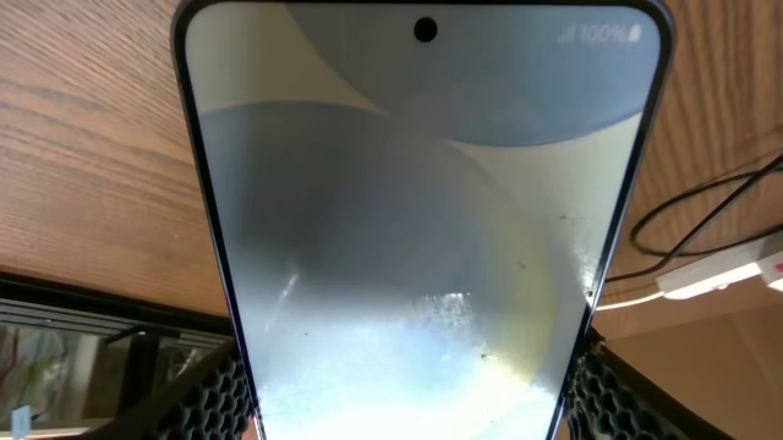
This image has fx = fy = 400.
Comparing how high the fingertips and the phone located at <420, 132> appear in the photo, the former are lower.
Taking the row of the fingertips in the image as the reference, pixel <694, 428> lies below it.
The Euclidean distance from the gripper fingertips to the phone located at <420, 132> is 5.7 centimeters.
